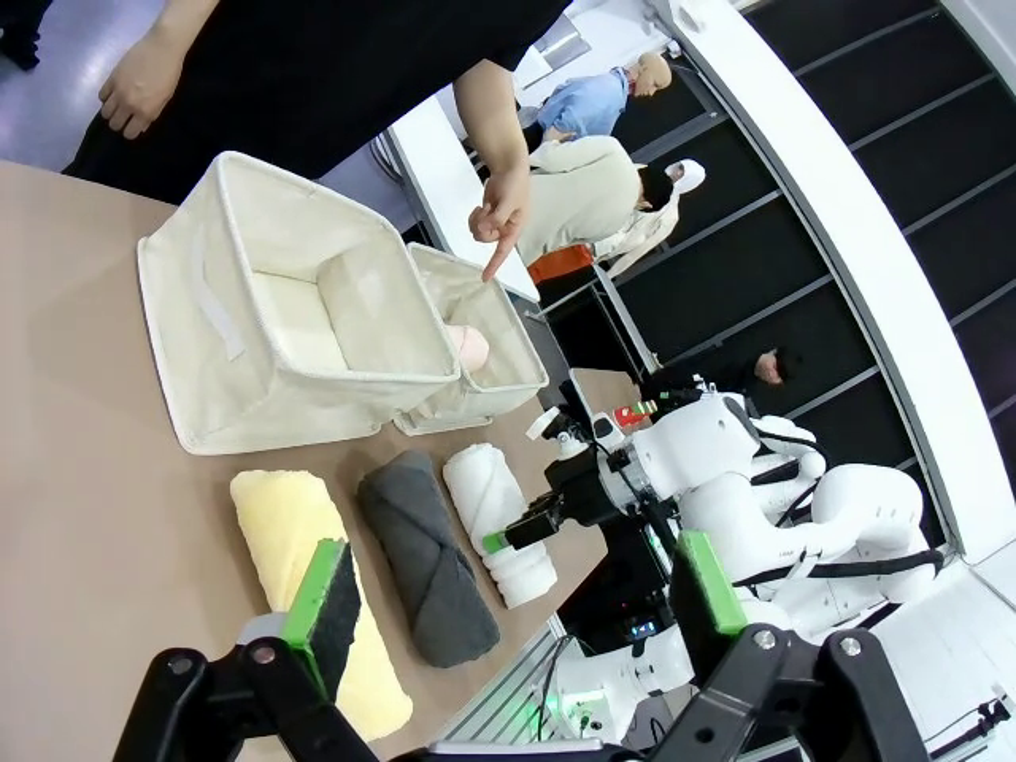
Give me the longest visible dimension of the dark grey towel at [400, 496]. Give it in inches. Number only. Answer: 8.0
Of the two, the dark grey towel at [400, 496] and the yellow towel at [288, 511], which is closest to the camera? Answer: yellow towel
